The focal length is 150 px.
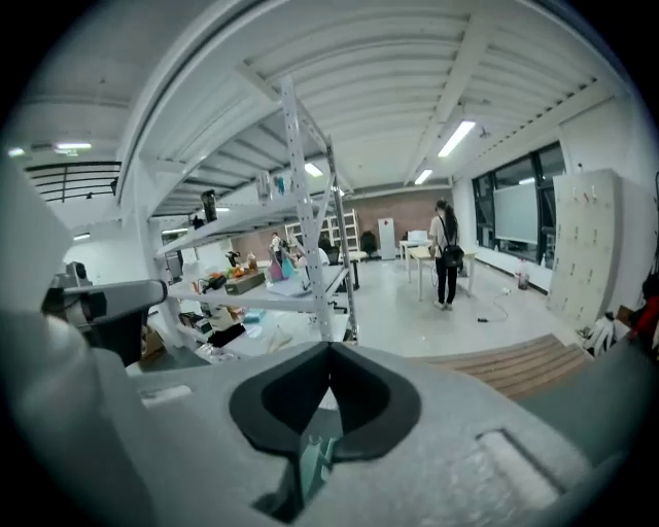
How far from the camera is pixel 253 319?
129.2cm

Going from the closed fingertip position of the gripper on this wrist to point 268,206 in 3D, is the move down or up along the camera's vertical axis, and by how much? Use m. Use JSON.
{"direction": "up", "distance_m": 0.282}

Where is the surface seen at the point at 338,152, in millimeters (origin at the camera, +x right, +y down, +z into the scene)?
(151, -2229, 2696)

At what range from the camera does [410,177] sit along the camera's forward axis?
13.053 ft

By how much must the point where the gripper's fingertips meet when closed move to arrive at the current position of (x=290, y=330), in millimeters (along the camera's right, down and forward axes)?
(-299, 454, 1020)

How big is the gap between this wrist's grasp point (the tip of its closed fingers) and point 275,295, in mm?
682

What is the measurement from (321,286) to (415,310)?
2147 millimetres

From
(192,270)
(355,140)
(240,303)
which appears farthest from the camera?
(355,140)

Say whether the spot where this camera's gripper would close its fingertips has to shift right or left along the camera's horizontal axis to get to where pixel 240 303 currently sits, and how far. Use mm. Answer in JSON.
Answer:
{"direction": "left", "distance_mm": 471}

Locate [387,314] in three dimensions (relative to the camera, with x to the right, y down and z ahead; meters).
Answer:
(0.858, 0.744, 2.210)

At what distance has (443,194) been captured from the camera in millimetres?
4446

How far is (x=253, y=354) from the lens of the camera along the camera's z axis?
0.885 m

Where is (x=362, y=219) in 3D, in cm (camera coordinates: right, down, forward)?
(118.7, -166.8, 552.7)

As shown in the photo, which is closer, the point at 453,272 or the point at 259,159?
the point at 259,159

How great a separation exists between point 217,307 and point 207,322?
323mm

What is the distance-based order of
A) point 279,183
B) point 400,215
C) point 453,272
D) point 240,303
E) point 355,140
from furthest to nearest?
point 400,215 → point 355,140 → point 453,272 → point 240,303 → point 279,183

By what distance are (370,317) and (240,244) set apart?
20.605ft

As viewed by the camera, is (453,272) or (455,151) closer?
(453,272)

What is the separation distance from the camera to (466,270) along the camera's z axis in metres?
2.917

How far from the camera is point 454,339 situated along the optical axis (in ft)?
4.581

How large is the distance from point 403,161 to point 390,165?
348mm

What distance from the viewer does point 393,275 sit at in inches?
150.09

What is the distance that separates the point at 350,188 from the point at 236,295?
5004mm

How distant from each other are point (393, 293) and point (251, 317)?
247.4 cm

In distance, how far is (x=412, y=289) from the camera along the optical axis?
9.334ft

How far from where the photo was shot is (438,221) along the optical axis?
1821 millimetres

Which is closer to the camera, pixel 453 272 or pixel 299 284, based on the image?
pixel 299 284
